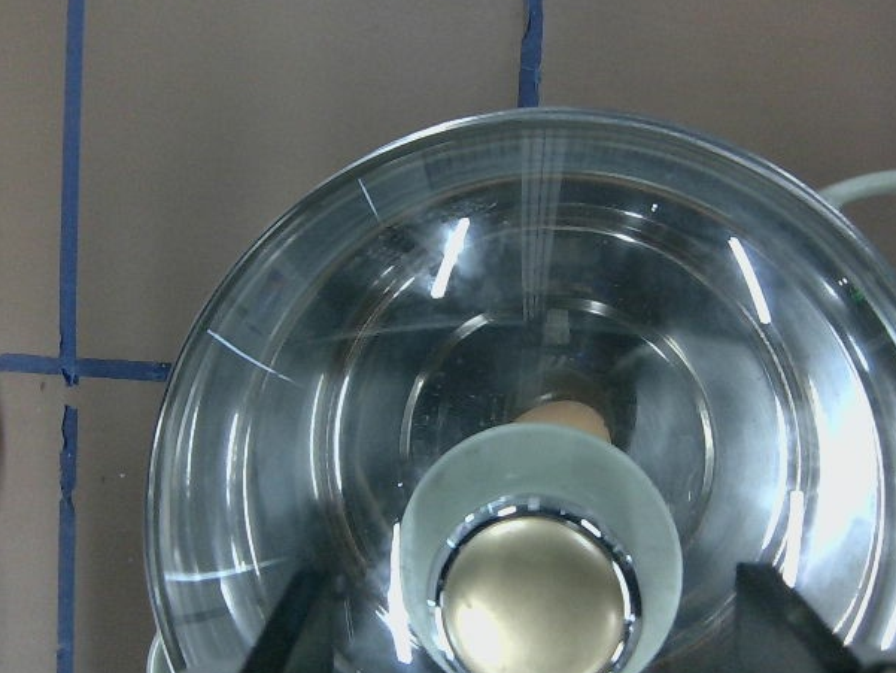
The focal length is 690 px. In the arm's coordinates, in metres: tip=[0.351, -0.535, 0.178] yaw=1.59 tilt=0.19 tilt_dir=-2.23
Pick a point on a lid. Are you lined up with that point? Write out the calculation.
Lid: at (501, 266)
Spot straight below the gripper: (529, 588)
Gap right in the picture ≈ -0.017 m
Gap up in the picture ≈ 0.088 m
Picture right, in the arm's axes = (cos(yaw), sin(yaw)) = (cos(1.59), sin(1.59)) = (-0.019, 1.000)
Picture up, in the arm's axes = (-sin(yaw), cos(yaw)) = (-1.000, -0.019)
Move = gap right * picture right + gap up * picture up = -0.017 * (-0.019, 1.000) + 0.088 * (-1.000, -0.019) = (-0.088, -0.019) m
New position = tip + move = (0.351, -0.535) + (-0.088, -0.019) = (0.263, -0.554) m
Distance to move = sqrt((-0.088)^2 + (-0.019)^2) = 0.090 m
Lined up (within 0.02 m)? 0.090 >= 0.02, so no
